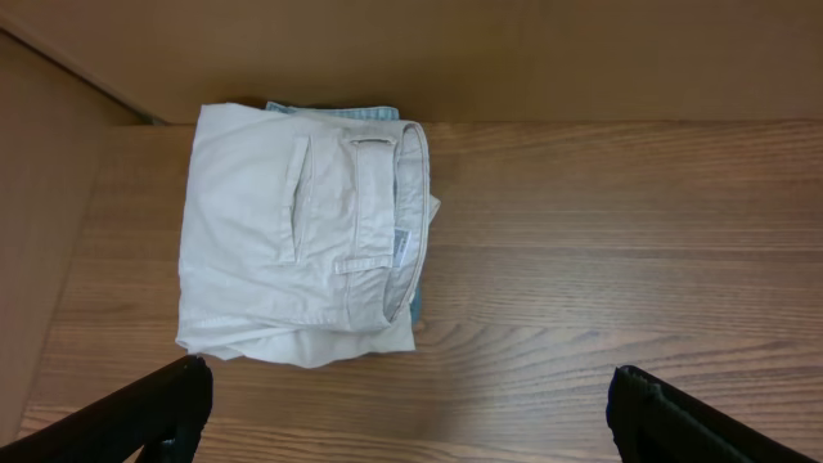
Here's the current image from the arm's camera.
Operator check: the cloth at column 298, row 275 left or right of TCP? left
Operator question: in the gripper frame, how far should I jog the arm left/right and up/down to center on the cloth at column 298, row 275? left: 4.3 in and down: 5.5 in
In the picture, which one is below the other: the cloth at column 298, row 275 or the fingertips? the fingertips
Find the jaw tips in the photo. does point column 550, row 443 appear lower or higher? lower
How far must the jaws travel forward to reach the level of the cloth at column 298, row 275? roughly 10.6 in
